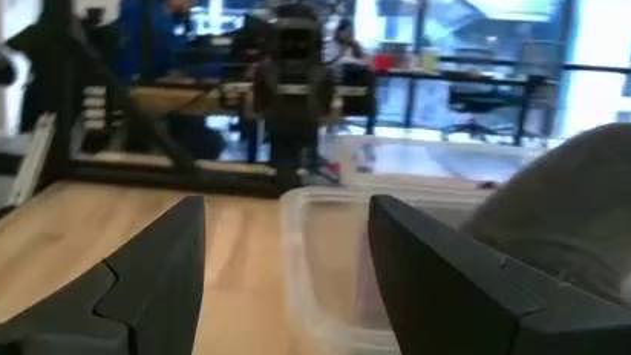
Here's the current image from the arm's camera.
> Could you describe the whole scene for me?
Two dark gripper fingers reach in over a light wooden surface, with a pale, see-through plastic bin and a blurry grey object at the right. Behind them is a bright, out-of-focus workspace with desks, people and large windows.
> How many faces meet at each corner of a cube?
Three faces meet at each corner of a cube.
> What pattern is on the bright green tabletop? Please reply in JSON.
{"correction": "The tabletop is not bright green; it is a light wood colour."}
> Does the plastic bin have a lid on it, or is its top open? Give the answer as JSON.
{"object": "plastic bin", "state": "open"}
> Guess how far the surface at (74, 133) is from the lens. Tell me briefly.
It's roughly 773 mm from the lens.
